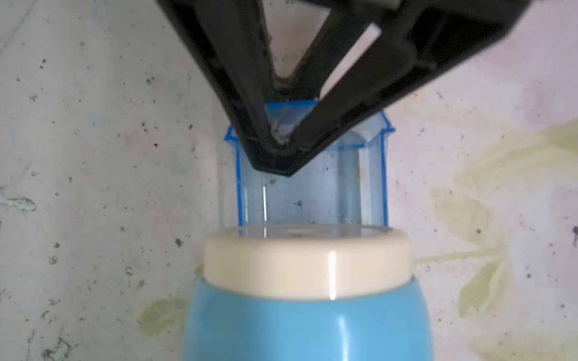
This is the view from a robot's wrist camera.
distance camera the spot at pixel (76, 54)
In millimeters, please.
154 mm
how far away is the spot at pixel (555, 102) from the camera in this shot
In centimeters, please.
13.1 cm
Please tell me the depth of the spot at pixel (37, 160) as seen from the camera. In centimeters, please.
15.3 cm
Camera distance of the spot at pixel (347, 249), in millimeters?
61 mm
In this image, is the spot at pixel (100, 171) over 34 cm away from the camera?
no
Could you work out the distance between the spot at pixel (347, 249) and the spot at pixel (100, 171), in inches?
5.1 in
